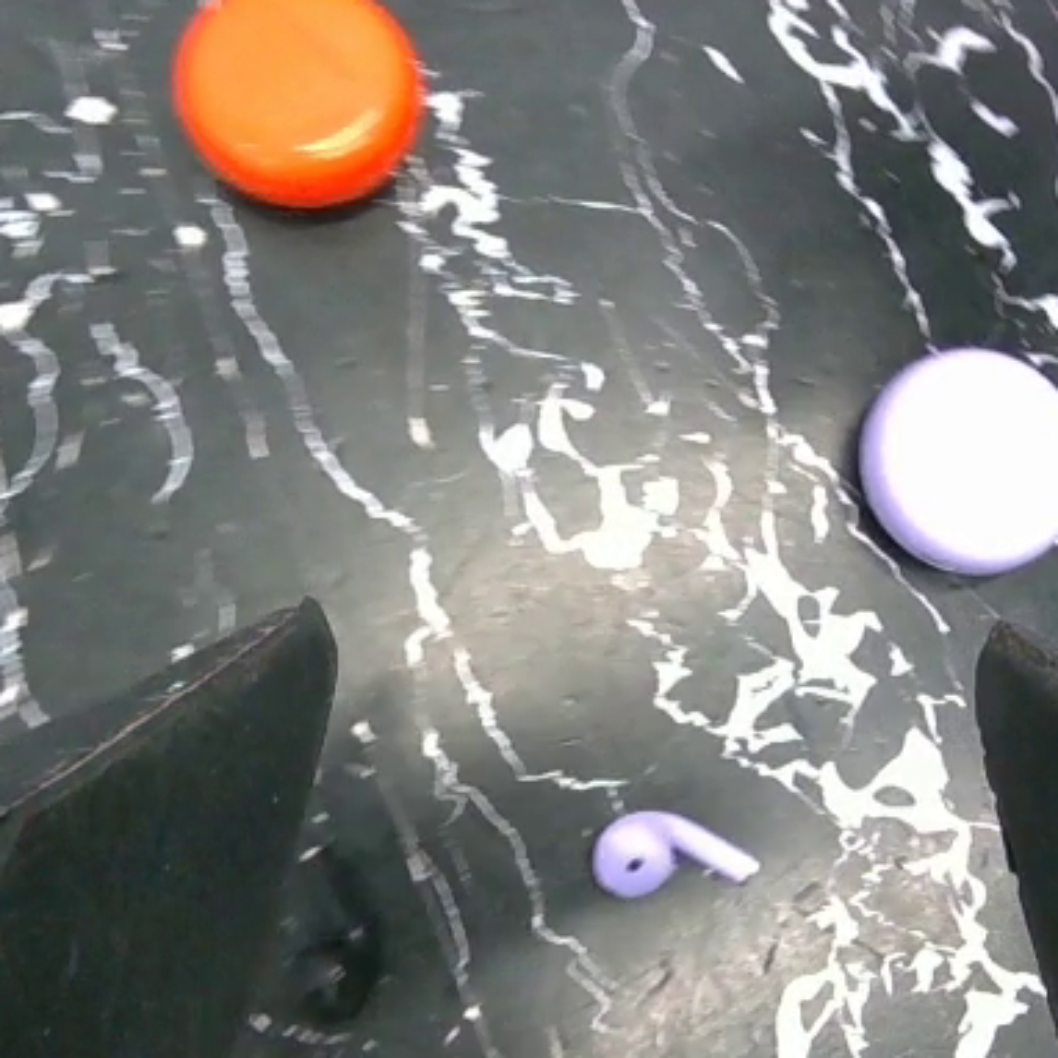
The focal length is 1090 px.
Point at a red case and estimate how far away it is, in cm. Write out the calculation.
Position in the image: (297, 87)
Edge pixels: (173, 92), (425, 92)
Span in the image = 425 − 173 = 252 px
Real span ≈ 5.1 cm
Distance from the camera = focal length × real span ÷ span in the image = 1090 × 5.1 ÷ 252 = 22.1 cm
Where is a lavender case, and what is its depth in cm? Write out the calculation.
Position in the image: (973, 463)
Edge pixels: (890, 380), (1054, 545)
Span in the image = √((1054 − 890)² + (545 − 380)²) = 233 px
Real span ≈ 4.9 cm
Distance from the camera = focal length × real span ÷ span in the image = 1090 × 4.9 ÷ 233 = 22.9 cm
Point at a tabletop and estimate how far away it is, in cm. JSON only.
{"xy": [710, 137], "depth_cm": 25.6}
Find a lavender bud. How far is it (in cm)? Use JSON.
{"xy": [666, 857], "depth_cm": 21.3}
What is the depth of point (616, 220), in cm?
24.8
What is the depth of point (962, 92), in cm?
26.9
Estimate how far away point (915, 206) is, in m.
0.261
